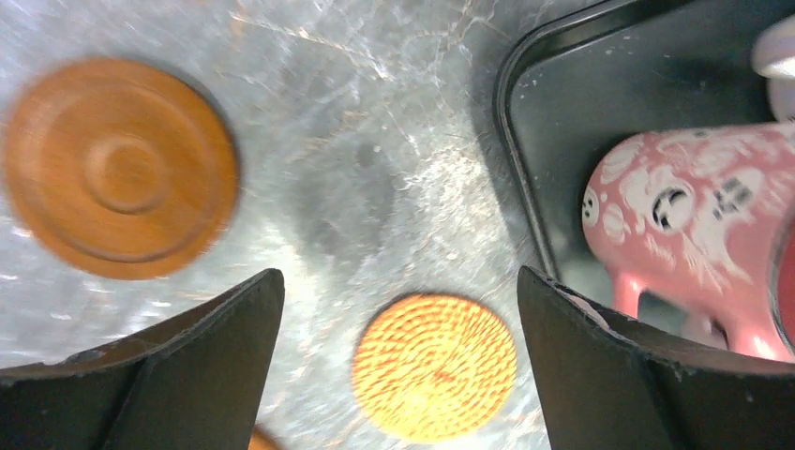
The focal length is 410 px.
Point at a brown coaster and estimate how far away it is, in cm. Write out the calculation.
Location: (120, 164)
Edge pixels: (43, 243), (194, 92)
Apparent size = √((194 − 43)² + (243 − 92)²) = 214 px
Physical size ≈ 10.9 cm
Depth = focal length × physical size / apparent size = 410 × 10.9 / 214 = 20.9 cm
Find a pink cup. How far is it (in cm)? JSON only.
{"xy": [688, 199], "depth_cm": 15.8}
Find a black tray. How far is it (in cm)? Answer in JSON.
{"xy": [633, 67], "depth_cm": 22.5}
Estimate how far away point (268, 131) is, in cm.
21.2
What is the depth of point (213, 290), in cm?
22.6
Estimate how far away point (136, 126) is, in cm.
19.8
